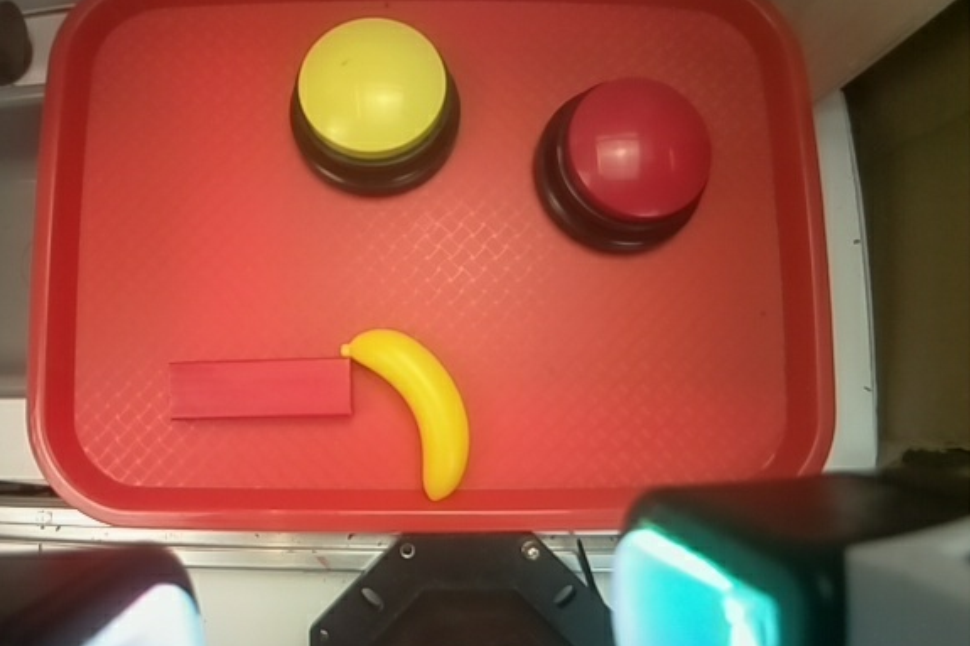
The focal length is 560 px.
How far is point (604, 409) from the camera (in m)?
0.28
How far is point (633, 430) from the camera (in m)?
0.28
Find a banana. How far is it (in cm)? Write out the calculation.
Pixel: (424, 410)
Edge pixels: (376, 330), (463, 477)
Size in the image = sqrt((463 - 376)^2 + (477 - 330)^2) = 171 px
Real size ≈ 8.3 cm
Distance = focal length * real size / size in the image = 560 * 8.3 / 171 = 27.2 cm
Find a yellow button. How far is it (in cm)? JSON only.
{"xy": [375, 88], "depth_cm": 25.3}
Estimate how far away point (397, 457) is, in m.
0.28
